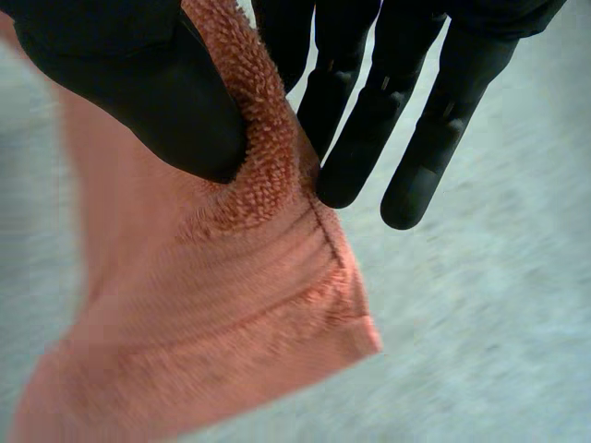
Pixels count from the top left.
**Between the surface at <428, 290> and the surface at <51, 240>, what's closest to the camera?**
the surface at <51, 240>

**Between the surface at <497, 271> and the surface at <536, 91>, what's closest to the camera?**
the surface at <497, 271>

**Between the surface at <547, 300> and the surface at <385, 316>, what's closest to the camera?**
the surface at <385, 316>

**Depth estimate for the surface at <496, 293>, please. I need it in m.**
0.675m

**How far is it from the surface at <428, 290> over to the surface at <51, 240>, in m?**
0.591m

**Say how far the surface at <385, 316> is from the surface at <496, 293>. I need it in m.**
0.236m

